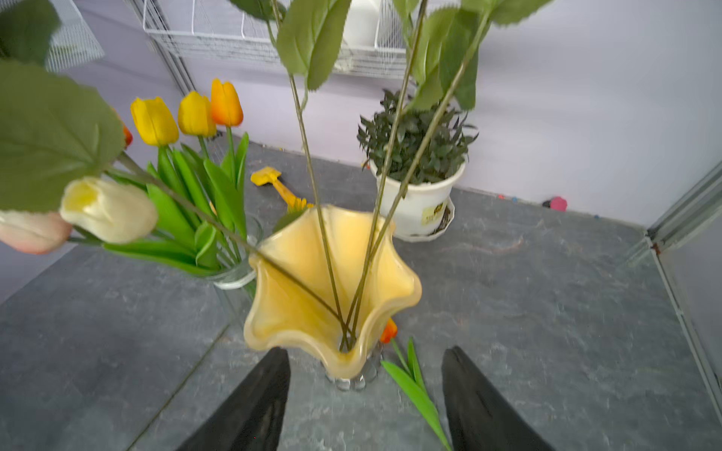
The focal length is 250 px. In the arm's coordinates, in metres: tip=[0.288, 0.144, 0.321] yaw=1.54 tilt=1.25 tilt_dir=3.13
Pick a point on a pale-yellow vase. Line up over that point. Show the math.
Pale-yellow vase: pixel (352, 244)
Where the gripper would land: below the picture
Offset right in the picture ~ -0.016 m
Offset up in the picture ~ 0.139 m
Picture right, in the arm's axes = (cos(yaw), sin(yaw)) = (cos(1.54), sin(1.54)) = (0.031, 1.000)
Picture up, in the arm's axes = (-sin(yaw), cos(yaw)) = (-1.000, 0.031)
Move = offset right * picture right + offset up * picture up = -0.016 * (0.031, 1.000) + 0.139 * (-1.000, 0.031) = (-0.139, -0.012) m
New position = tip + move = (0.288, 0.144) + (-0.139, -0.012) = (0.149, 0.132) m
Length of the move = sqrt((-0.139)**2 + (-0.012)**2) = 0.140 m
Lined up already (within 0.02 m)? 0.140 >= 0.02, so no
